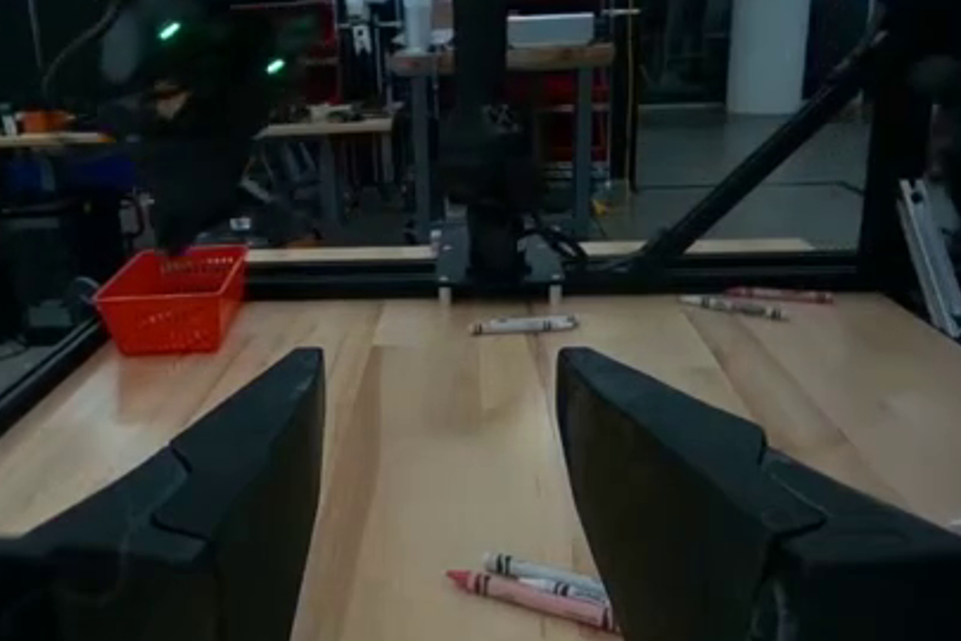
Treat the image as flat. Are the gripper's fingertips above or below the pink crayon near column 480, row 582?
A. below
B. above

B. above

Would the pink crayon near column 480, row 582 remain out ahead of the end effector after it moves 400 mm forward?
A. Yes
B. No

B. No

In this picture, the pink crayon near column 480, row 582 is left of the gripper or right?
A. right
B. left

A. right

